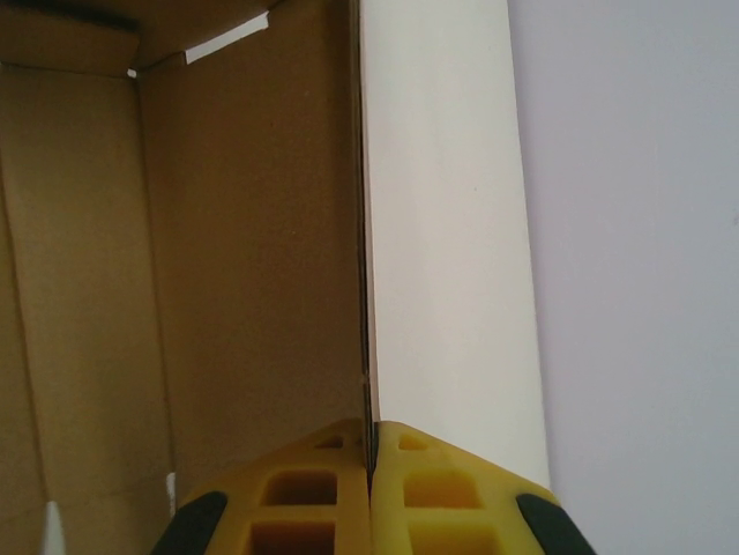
So how far away from us is the point at [627, 493] in this picture (metres)? Round it. Leave out the unit. Answer: 0.50
So how far away from us is the point at [602, 378] in this picture (metres)? Round it. Leave out the unit. Answer: 0.48
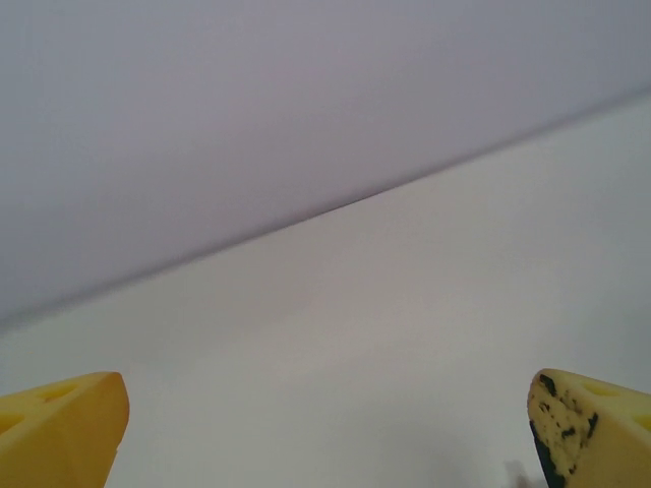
So how far away from us is the point at [591, 466] in this picture (metres)? Round it. Leave out the unit. Answer: 0.07
So how far away from us is the point at [165, 472] in this picture (metres)? Round it. Leave out the unit. Answer: 0.37
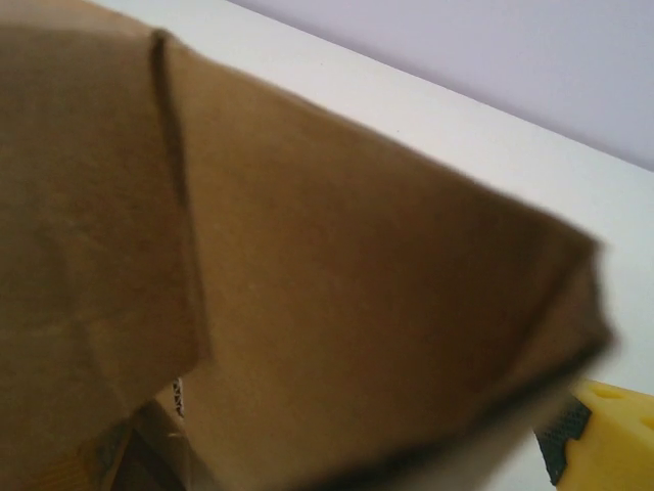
So how far away from us is the point at [571, 30] in this picture (metres)? Round it. Leave out the unit. Answer: 0.37
So how far away from us is the point at [354, 47] in this picture (metres)? Round it. Leave out the unit. Answer: 0.49
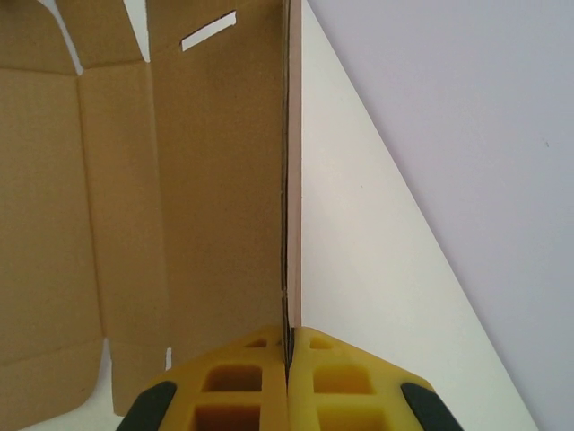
So how far away from us is the point at [535, 175] in this picture (metres)? Round it. Leave out the unit. Answer: 0.41
So how far away from us is the point at [527, 106] in this picture (metres)? Round it. Leave out the unit. Answer: 0.40
